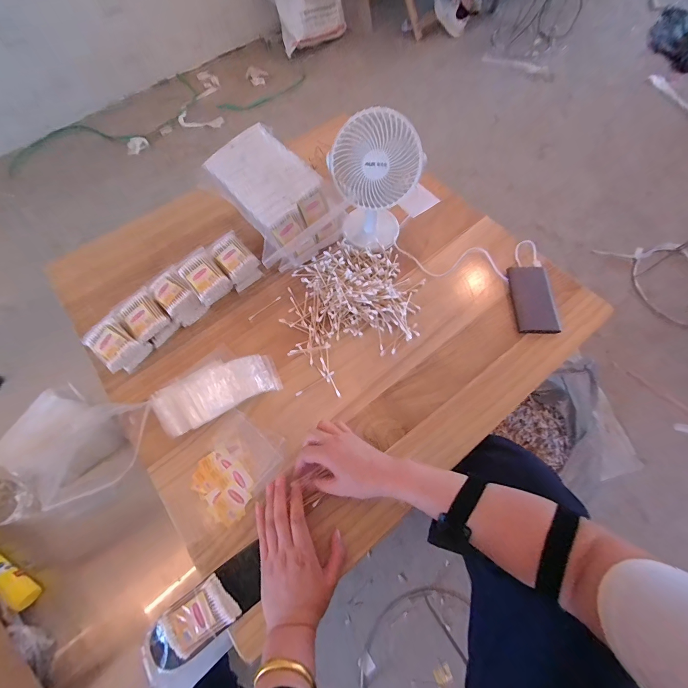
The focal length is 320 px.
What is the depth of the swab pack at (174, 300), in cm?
56.4
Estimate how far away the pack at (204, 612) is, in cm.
39.9
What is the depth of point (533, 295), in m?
0.568
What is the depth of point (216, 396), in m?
0.482
